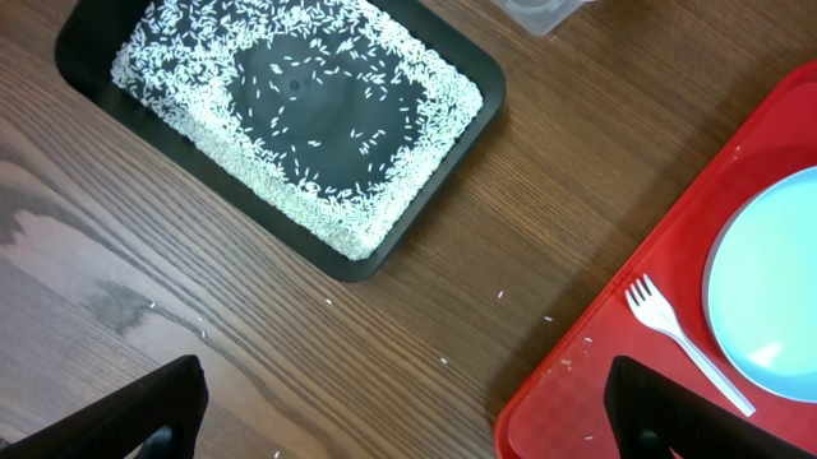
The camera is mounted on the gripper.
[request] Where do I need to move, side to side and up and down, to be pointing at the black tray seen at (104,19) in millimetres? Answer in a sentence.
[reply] The alignment correction needed for the black tray seen at (104,19) in the tool frame is 220 millimeters to the left and 79 millimeters up.
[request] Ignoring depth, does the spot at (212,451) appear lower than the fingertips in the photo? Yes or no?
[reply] Yes.
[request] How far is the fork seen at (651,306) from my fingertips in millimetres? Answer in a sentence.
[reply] The Euclidean distance from the gripper fingertips to the fork seen at (651,306) is 304 millimeters.
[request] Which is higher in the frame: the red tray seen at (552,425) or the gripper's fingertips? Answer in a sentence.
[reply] The gripper's fingertips are higher in the frame.
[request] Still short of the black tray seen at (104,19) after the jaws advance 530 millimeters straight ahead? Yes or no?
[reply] No
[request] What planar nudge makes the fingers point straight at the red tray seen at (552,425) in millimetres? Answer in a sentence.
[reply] Relative to where the gripper currently aims, the red tray seen at (552,425) lies 121 millimeters to the right and 227 millimeters down.
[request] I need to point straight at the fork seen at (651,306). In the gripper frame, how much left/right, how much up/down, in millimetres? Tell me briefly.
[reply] Move 194 millimeters to the right and 127 millimeters down.
